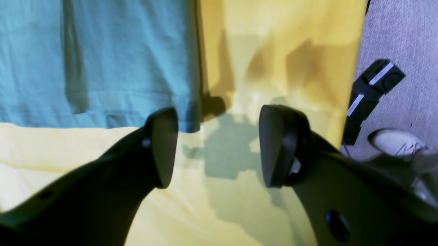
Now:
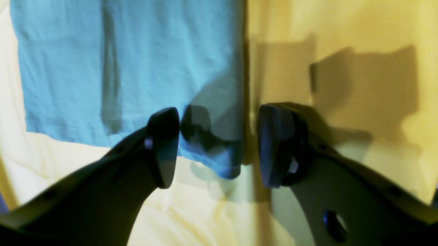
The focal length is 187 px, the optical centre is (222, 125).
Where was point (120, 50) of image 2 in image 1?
[80, 31]
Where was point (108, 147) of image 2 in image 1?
[75, 127]
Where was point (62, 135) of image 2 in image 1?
[26, 121]
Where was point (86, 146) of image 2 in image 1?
[54, 130]
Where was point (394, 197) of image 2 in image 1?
on the gripper
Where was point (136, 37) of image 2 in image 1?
[95, 19]
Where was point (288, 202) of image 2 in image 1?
[239, 154]
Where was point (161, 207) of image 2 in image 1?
hidden
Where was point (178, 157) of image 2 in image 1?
hidden
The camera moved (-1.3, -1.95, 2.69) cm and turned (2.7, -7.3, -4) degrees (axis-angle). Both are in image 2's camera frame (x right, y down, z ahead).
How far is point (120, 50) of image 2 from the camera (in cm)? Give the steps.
In image 1: (80, 31)
Lens distortion: small
With the camera's turn undone = (80, 31) rotated by (-2.7, 7.3, 4) degrees = (123, 41)
Shift in y = 41 - 50 = -9 px, too small to triangulate
Depth by eye: about 14.1 cm
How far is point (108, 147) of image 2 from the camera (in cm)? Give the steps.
In image 1: (75, 127)
Lens distortion: small
With the camera's turn undone = (75, 127) rotated by (-2.7, 7.3, 4) degrees = (110, 127)
Shift in y = 127 - 147 = -20 px
Pixels from centre = 127 - 125 = 2 px
Depth = (focal length * move down - pixels from centre * move ahead) / shift = (187 * (-1.95) - 2 * 2.69) / (-20) = (-364.65 - 5.38) / (-20) = -370.03 / (-20) = 18.5 cm
